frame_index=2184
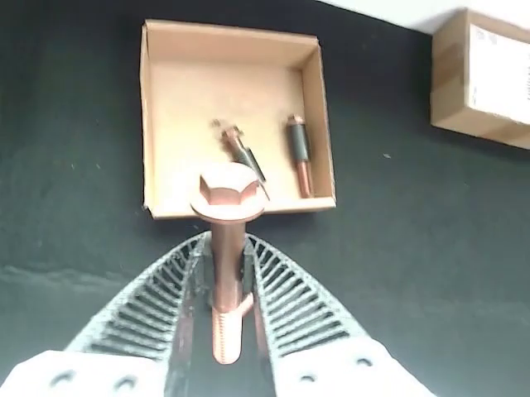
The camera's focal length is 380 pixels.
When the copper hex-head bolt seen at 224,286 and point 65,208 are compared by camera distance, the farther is point 65,208.
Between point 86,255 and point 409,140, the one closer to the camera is point 86,255.
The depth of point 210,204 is 116 mm.
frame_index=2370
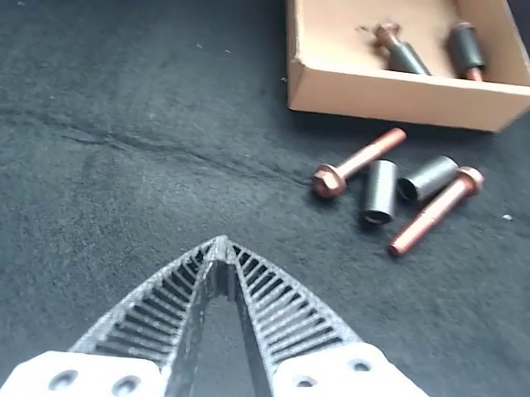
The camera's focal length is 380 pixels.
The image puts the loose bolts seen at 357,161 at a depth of 222 mm.
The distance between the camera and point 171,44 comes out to 255 mm.
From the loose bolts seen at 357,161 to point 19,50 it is 218 mm.
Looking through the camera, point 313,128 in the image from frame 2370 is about 240 mm away.
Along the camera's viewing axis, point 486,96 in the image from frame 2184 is 364 mm out.
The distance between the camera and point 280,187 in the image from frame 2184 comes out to 332 mm.
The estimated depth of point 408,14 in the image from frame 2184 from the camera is 382 mm.
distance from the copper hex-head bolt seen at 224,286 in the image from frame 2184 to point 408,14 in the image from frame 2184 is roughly 366 mm
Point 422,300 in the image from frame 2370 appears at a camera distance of 198 mm.
